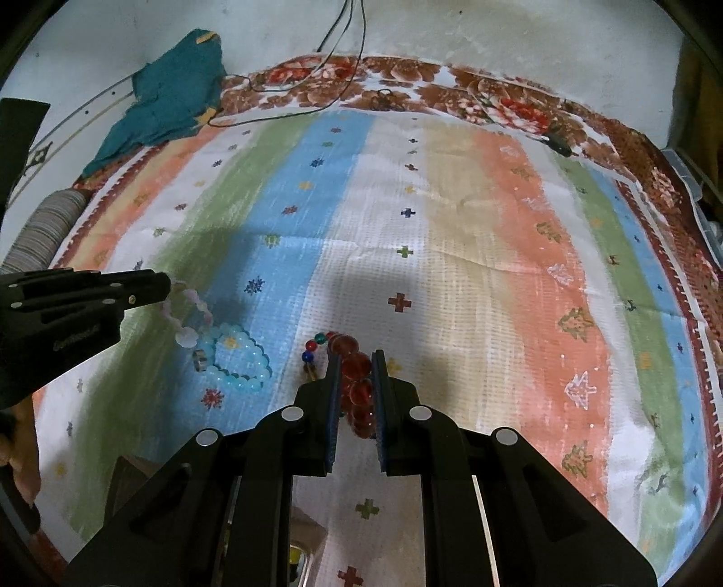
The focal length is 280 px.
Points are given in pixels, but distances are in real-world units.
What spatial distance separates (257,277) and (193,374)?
11.5 centimetres

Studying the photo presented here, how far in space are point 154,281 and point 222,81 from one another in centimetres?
94.2

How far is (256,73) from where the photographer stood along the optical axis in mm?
648

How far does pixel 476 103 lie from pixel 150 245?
740 mm

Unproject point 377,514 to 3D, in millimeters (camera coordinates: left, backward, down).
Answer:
(-11, -148, 151)

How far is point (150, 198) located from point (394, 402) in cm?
51.4

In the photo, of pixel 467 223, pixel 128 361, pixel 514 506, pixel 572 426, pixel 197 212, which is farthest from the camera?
pixel 197 212

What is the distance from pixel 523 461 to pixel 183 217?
1.404 ft

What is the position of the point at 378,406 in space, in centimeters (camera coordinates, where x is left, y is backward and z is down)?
(-0.6, -8.3, 3.6)

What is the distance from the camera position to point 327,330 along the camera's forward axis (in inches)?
9.14

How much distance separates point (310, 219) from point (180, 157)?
1.329ft

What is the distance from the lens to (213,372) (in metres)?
0.21

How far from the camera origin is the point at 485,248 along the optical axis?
0.28m

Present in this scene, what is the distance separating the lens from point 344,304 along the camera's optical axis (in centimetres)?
24.4

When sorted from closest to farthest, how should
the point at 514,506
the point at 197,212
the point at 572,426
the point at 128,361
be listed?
the point at 514,506 → the point at 572,426 → the point at 128,361 → the point at 197,212

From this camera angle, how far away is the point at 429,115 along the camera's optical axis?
49.8 centimetres

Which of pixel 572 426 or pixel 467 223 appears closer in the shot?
pixel 572 426

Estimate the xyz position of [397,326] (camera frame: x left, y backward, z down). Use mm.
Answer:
(-31, -231, 27)

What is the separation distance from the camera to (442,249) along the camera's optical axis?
0.27 m

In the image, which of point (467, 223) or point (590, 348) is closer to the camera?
point (590, 348)

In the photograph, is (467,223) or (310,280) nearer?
(310,280)

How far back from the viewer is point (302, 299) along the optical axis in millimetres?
249

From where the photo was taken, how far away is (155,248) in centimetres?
29.2
